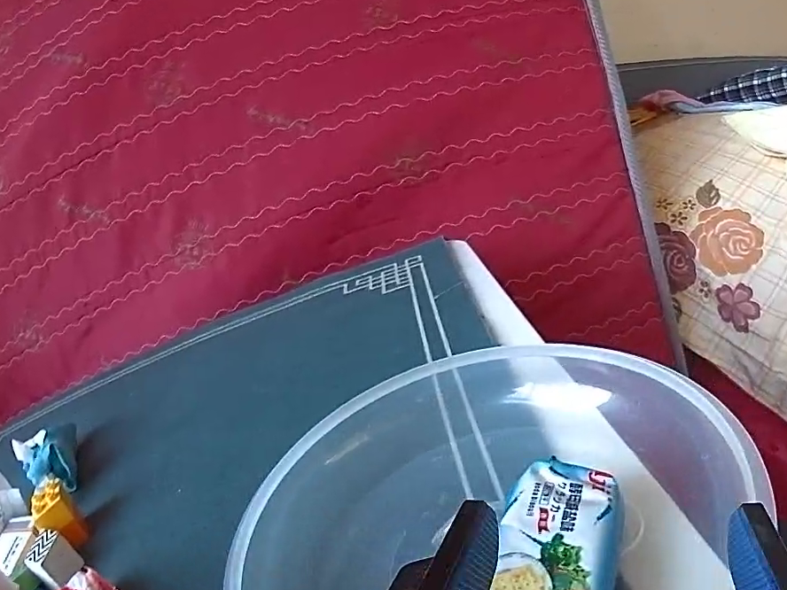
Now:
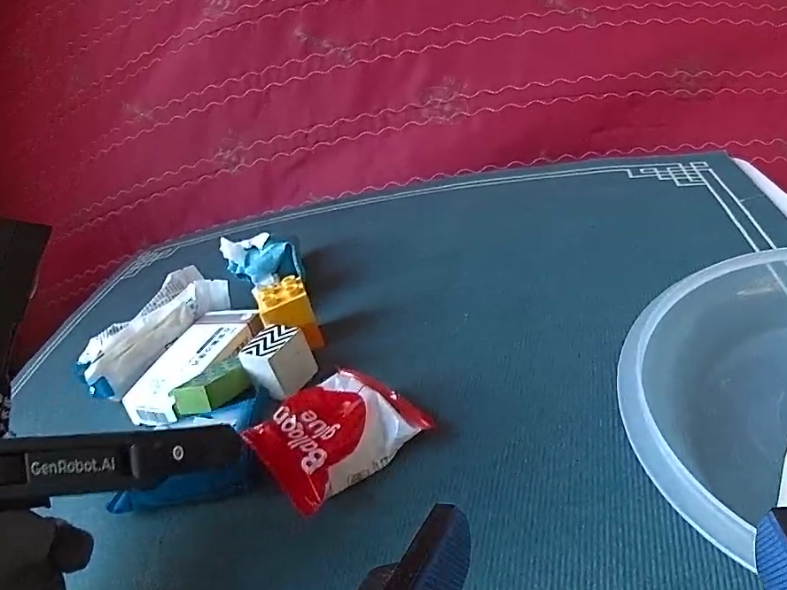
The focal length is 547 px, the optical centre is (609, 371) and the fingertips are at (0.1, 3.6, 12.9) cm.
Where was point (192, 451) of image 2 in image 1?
out of view
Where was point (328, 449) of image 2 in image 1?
out of view
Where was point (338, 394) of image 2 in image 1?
out of view
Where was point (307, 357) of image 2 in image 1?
[71, 555]
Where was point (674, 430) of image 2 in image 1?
out of view
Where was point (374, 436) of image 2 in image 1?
out of view
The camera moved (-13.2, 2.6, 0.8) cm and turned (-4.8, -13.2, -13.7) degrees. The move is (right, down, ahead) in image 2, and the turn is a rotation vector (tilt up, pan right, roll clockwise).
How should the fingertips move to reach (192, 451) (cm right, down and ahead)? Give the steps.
In image 1: out of view, so can't triangulate
Estimated depth ≈ 16.3 cm
Right of the camera ≈ -16.0 cm
Down from the camera ≈ 3.1 cm
Offset = (right, down, depth) − fingertips = (-16.0, 3.1, 16.3) − (0.1, 3.6, 12.9) = (-16.1, -0.5, 3.4) cm
Would closing now pinch that exact spot? no
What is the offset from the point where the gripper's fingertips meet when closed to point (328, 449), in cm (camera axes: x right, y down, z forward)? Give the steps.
In image 1: out of view, so can't triangulate
Estimated depth ≈ 20.0 cm
Right of the camera ≈ -11.4 cm
Down from the camera ≈ 3.2 cm
Offset = (right, down, depth) − fingertips = (-11.4, 3.2, 20.0) − (0.1, 3.6, 12.9) = (-11.5, -0.4, 7.1) cm
Would closing now pinch that exact spot? no
